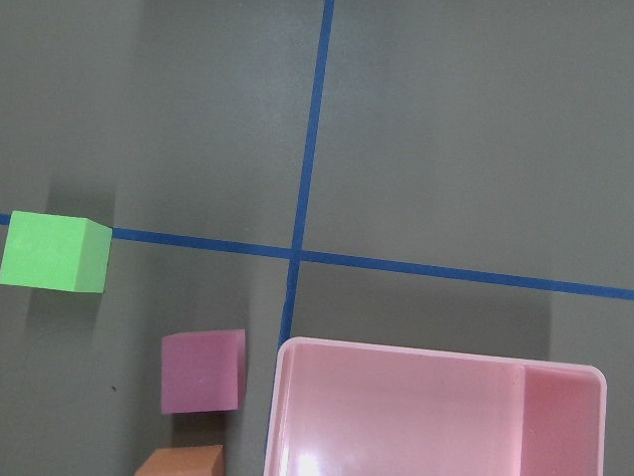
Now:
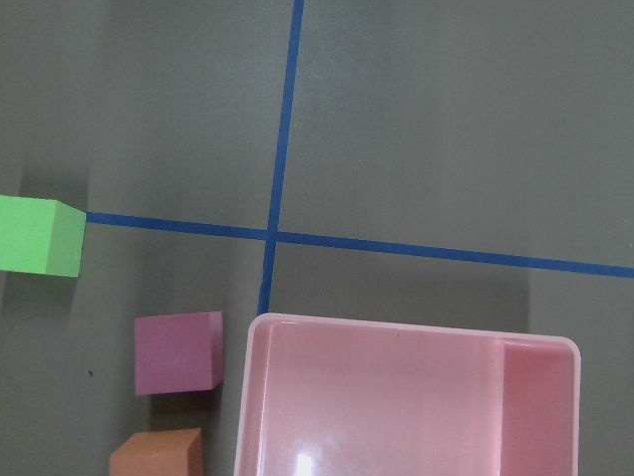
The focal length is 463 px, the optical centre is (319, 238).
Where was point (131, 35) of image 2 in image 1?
[160, 53]
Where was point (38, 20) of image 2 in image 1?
[68, 36]
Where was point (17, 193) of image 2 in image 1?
[44, 209]
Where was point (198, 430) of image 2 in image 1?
[219, 448]
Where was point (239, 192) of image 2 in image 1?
[263, 210]
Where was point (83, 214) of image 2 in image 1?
[109, 230]
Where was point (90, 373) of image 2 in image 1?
[113, 388]
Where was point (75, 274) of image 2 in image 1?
[100, 290]
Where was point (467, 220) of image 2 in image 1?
[490, 242]
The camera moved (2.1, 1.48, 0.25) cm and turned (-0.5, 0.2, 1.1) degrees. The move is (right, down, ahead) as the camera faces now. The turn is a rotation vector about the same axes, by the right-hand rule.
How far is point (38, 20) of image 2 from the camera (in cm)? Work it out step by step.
In image 1: (68, 36)
Lens distortion: small
With the camera's turn undone = (68, 36) rotated by (0.5, -0.2, -1.1) degrees = (61, 36)
Parallax in x = 61 - 38 = 23 px
Pixels from centre = 61 - 319 = -258 px
Depth = (focal length * move right - pixels from centre * move ahead) / parallax = (463 * 2.1 - (-258) * 0.25) / 23 = (972.3 - (-64.5)) / 23 = 1036.8 / 23 = 45.1 cm
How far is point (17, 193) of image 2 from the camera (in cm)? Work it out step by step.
In image 1: (44, 209)
Lens distortion: small
With the camera's turn undone = (44, 209) rotated by (0.5, -0.2, -1.1) degrees = (41, 210)
Parallax in x = 41 - 17 = 24 px
Pixels from centre = 41 - 319 = -278 px
Depth = (focal length * move right - pixels from centre * move ahead) / parallax = (463 * 2.1 - (-278) * 0.25) / 24 = (972.3 - (-69.5)) / 24 = 1041.8 / 24 = 43.4 cm
